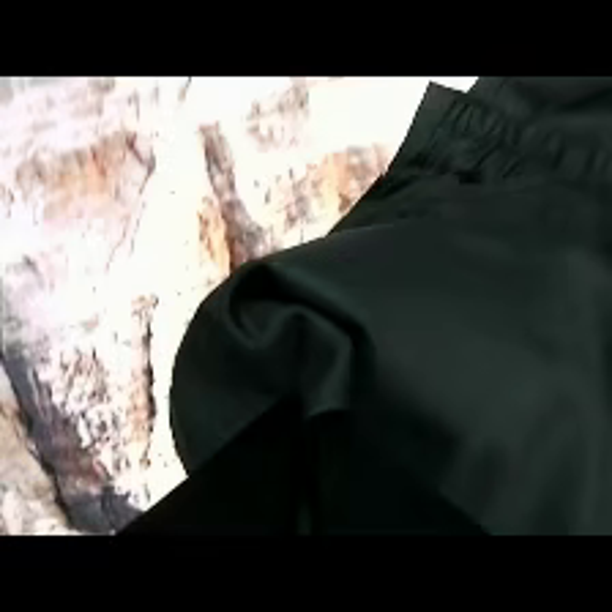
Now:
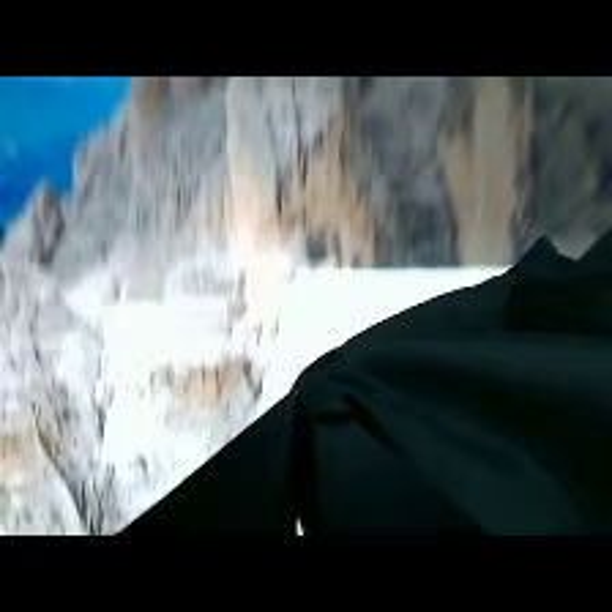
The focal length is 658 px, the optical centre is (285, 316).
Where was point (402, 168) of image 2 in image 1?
out of view
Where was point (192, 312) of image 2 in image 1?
[18, 125]
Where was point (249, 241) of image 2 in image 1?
out of view
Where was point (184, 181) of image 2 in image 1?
out of view
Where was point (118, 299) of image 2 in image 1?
out of view
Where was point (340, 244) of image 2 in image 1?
out of view
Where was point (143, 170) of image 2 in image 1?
out of view
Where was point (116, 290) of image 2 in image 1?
out of view
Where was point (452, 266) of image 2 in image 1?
out of view
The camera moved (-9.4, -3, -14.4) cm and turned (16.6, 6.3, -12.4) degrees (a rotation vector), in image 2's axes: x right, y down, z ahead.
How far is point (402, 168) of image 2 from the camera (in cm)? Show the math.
Match in image 1: out of view, so can't triangulate
Depth ~ 54.0 cm
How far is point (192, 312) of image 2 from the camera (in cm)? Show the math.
Match in image 1: (18, 125)
Lens distortion: small
Without the rotation = (18, 125) rotated by (-16.6, -6.3, 12.4) degrees = (-26, 256)
Parallax in x = -26 - 192 = -218 px
Pixels from centre = -26 - 285 = -311 px
Depth = (focal length * move right - pixels from centre * move ahead) / parallax = (658 * (-9.4) - (-311) * (-14.4)) / (-218) = (-6185.2 - 4478.4) / (-218) = -10663.6 / (-218) = 48.9 cm
